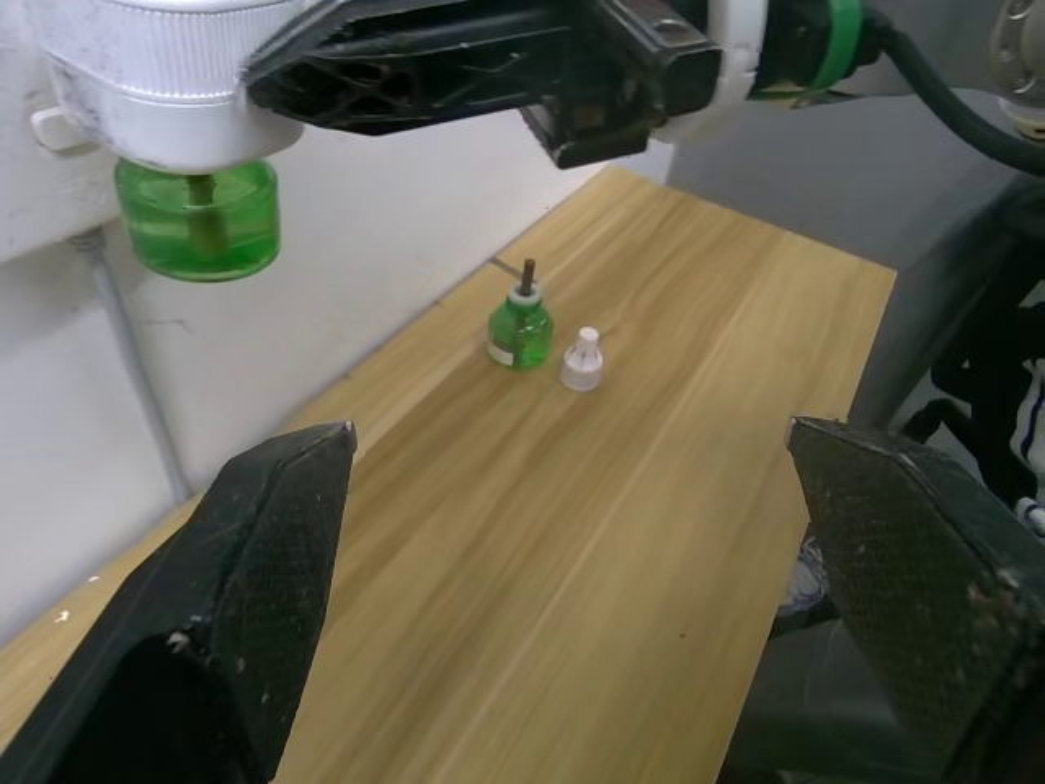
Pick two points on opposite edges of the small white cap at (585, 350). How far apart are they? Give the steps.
True size ≈ 4.2 cm
Edges: (576, 389), (592, 327)
Apparent size = √((592 - 576)² + (389 - 327)²) = 64 px
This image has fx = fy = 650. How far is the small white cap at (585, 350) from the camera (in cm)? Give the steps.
Depth = focal length · true size / apparent size = 650 · 4.2 / 64 = 42.7 cm
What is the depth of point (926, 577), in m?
0.070
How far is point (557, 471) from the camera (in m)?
0.382
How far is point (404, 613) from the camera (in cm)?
31.6
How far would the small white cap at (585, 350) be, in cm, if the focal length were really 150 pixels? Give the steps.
Depth = focal length · true size / apparent size = 150 · 4.2 / 64 = 9.8 cm
